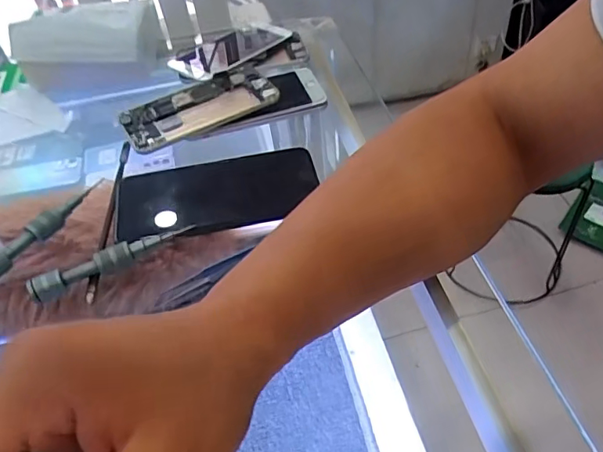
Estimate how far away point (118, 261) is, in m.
0.341
